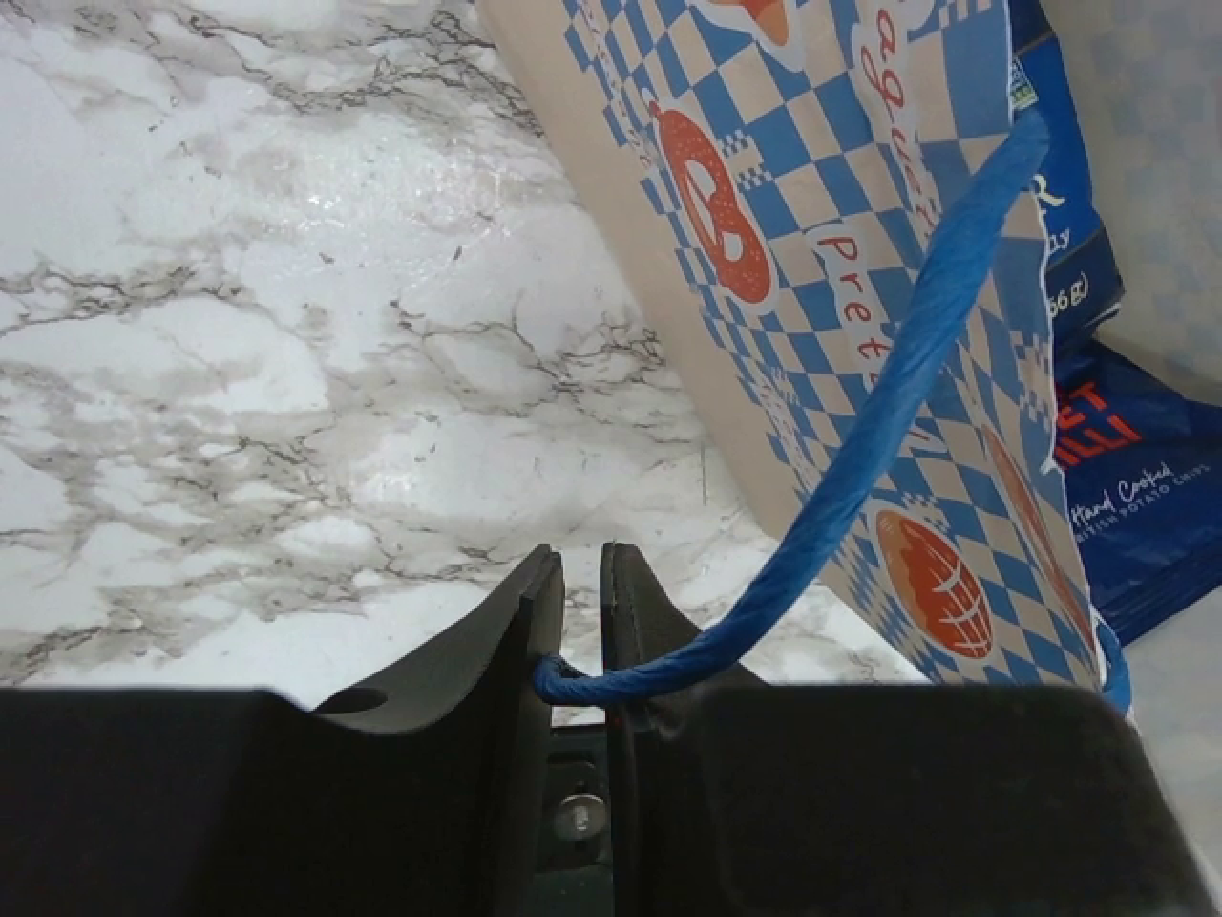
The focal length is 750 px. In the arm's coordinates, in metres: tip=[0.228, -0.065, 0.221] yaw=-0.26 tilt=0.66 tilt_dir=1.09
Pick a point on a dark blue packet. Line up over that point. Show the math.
Dark blue packet: pixel (1138, 447)
Where the gripper would land: (524, 406)
Error right in the picture ~ 0.197 m
Error up in the picture ~ 0.001 m
Picture right, in the arm's axes = (cos(yaw), sin(yaw)) = (cos(-0.26), sin(-0.26)) = (0.966, -0.257)
Picture up, in the arm's axes = (-sin(yaw), cos(yaw)) = (0.257, 0.966)
Move = error right * picture right + error up * picture up = 0.197 * (0.966, -0.257) + 0.001 * (0.257, 0.966) = (0.191, -0.050) m
New position = tip + move = (0.228, -0.065) + (0.191, -0.050) = (0.419, -0.115) m
Distance to move = sqrt(0.191**2 + (-0.050)**2) = 0.197 m
Lined up already (within 0.02 m)? 0.197 >= 0.02, so no
